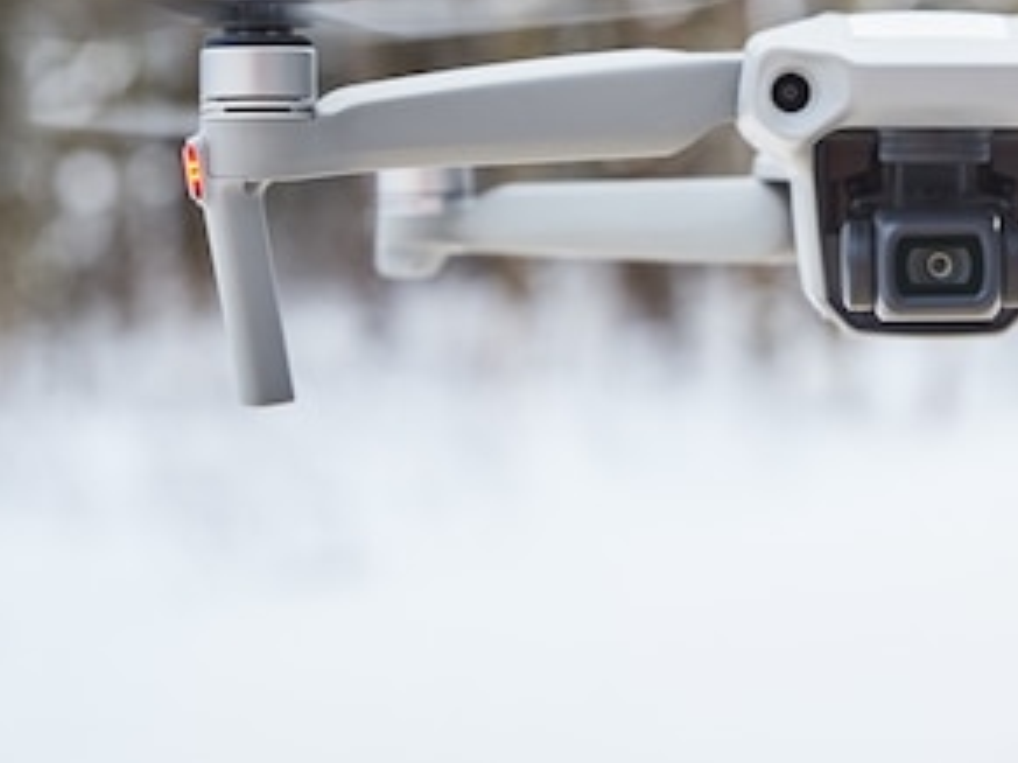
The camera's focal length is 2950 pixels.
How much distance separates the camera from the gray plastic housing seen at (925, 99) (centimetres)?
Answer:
The gray plastic housing seen at (925, 99) lies at roughly 48.2 centimetres from the camera.
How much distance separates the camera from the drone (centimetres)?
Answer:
The drone lies at roughly 50.4 centimetres from the camera.
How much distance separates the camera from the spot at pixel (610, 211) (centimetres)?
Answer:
The spot at pixel (610, 211) lies at roughly 60.6 centimetres from the camera.
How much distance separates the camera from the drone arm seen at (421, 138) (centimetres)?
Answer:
The drone arm seen at (421, 138) lies at roughly 50.3 centimetres from the camera.
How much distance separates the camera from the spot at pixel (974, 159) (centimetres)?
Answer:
The spot at pixel (974, 159) lies at roughly 50.3 centimetres from the camera.
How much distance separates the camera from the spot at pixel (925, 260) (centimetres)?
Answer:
The spot at pixel (925, 260) lies at roughly 50.6 centimetres from the camera.
